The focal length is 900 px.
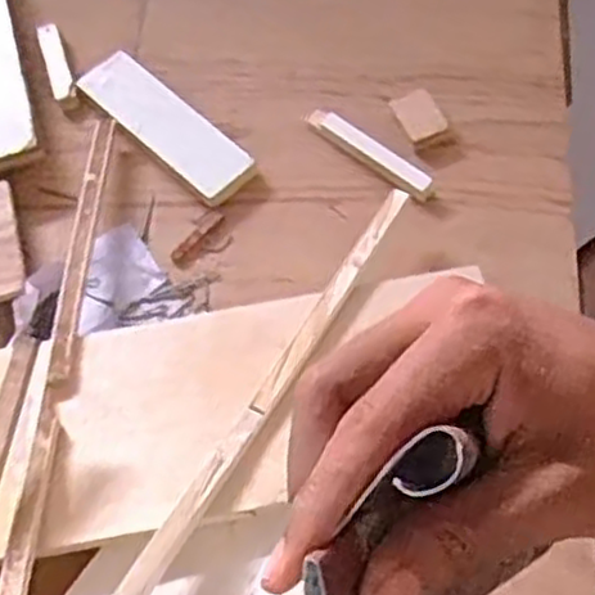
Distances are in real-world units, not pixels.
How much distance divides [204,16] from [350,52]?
0.156 m

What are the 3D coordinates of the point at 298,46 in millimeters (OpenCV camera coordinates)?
(2, -251, 914)

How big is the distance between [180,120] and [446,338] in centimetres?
65.9

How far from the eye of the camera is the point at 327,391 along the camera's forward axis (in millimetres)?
261

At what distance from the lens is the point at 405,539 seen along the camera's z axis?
0.776 feet

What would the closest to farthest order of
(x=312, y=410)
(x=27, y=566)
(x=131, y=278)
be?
1. (x=312, y=410)
2. (x=27, y=566)
3. (x=131, y=278)

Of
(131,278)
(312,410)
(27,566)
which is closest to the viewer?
(312,410)

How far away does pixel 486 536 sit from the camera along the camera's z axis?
0.788ft

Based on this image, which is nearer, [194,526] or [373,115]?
[194,526]

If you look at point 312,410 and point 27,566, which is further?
point 27,566

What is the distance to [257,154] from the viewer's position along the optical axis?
0.846 metres

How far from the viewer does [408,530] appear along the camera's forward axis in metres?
0.236

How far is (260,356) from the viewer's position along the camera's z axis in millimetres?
719

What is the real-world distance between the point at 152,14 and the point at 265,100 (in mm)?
157

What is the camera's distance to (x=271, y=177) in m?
0.838

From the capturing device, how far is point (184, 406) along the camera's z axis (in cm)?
70.8

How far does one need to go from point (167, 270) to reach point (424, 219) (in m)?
0.232

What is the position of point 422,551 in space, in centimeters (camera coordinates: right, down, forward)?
(3.3, 6.8, 23.7)

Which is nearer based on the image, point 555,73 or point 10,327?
point 10,327

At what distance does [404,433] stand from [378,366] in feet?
0.108

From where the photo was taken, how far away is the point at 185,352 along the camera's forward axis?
0.731 metres

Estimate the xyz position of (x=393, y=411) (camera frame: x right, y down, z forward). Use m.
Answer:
(0.026, 0.031, 0.238)
